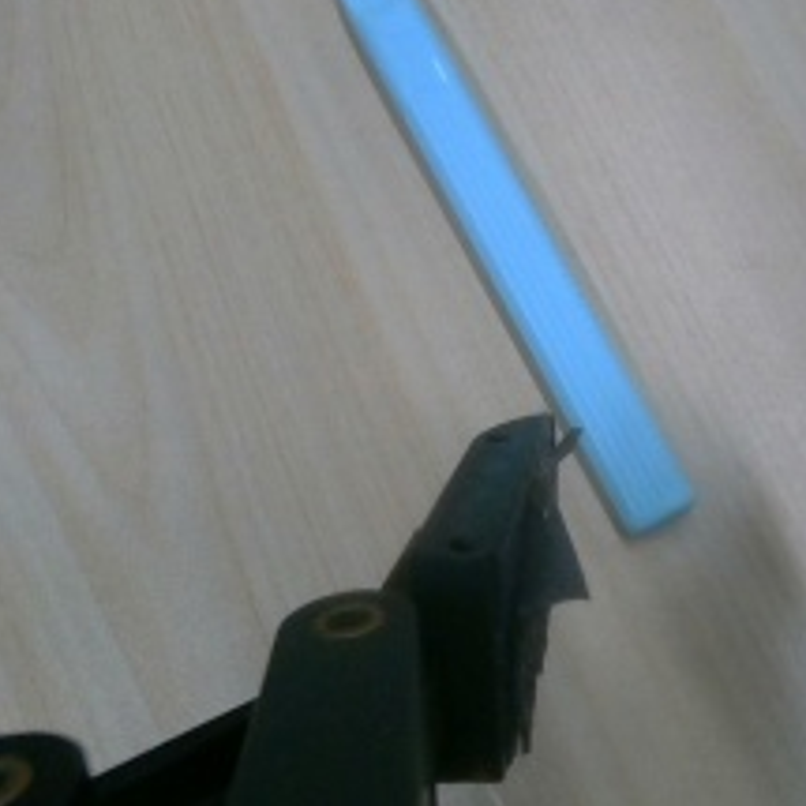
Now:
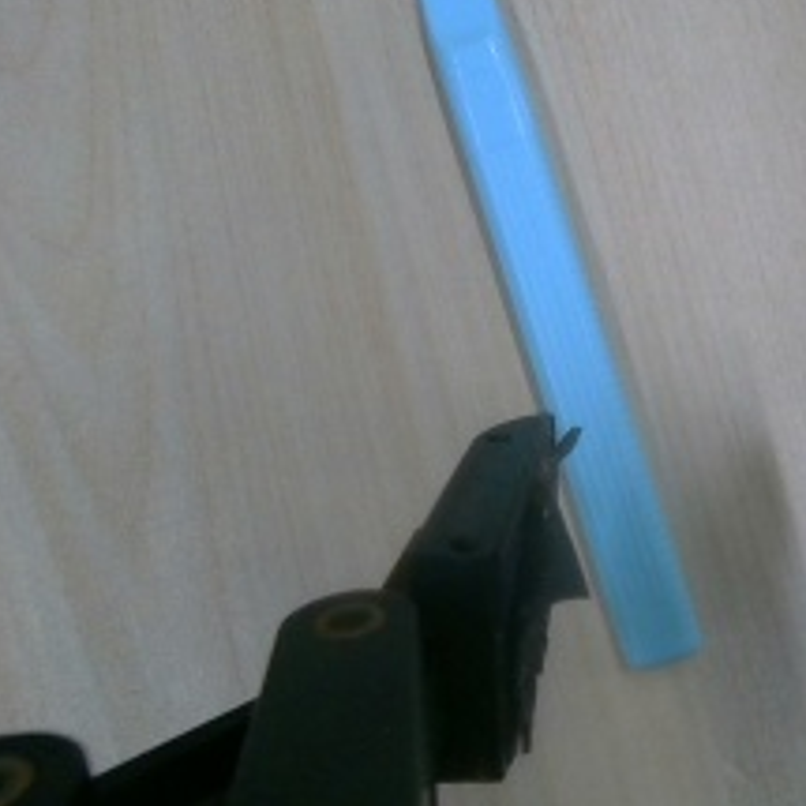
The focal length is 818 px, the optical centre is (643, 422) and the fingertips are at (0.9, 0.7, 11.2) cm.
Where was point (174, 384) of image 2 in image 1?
[166, 368]
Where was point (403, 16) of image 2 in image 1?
[323, 6]
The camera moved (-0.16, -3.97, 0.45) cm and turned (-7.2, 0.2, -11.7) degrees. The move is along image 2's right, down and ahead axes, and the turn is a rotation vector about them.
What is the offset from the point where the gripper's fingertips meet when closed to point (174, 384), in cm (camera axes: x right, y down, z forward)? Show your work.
Match in image 1: (166, 368)
Lens distortion: small
Without the rotation = (166, 368) rotated by (7.2, -0.2, 11.7) degrees = (183, 165)
Parallax in y = 165 - 384 = -219 px
Pixels from centre = 165 - 422 = -257 px
Depth = (focal length × move down - pixels from centre × move ahead) / parallax = (818 × (-3.97) - (-257) × 0.45) / (-219) = (-3247.46 - (-115.65)) / (-219) = -3131.81 / (-219) = 14.3 cm
Right of the camera = (x - centre x) × depth / focal length = (174 - 643) × 14.3 / 818 = -8.2 cm
Down from the camera = (y - centre y) × depth / focal length = (384 - 422) × 14.3 / 818 = -0.7 cm
From the fingertips = (right, down, depth) - fingertips = (-8.2, -0.7, 14.3) - (0.9, 0.7, 11.2) = (-9.1, -1.4, 3.1) cm
Between the fingers? no
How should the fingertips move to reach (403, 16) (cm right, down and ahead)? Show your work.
Match in image 1: (323, 6)
Lens distortion: small
Without the rotation = (323, 6) rotated by (7.2, -0.2, 11.7) degrees = (403, -197)
Parallax in y = -197 - 16 = -213 px
Pixels from centre = -197 - 422 = -619 px
Depth = (focal length × move down - pixels from centre × move ahead) / parallax = (818 × (-3.97) - (-619) × 0.45) / (-213) = (-3247.46 - (-278.55)) / (-213) = -2968.91 / (-213) = 13.9 cm
Right of the camera = (x - centre x) × depth / focal length = (403 - 643) × 13.9 / 818 = -4.1 cm
Down from the camera = (y - centre y) × depth / focal length = (16 - 422) × 13.9 / 818 = -6.9 cm
From the fingertips = (right, down, depth) - fingertips = (-4.1, -6.9, 13.9) - (0.9, 0.7, 11.2) = (-5.0, -7.6, 2.7) cm
Between the fingers? no
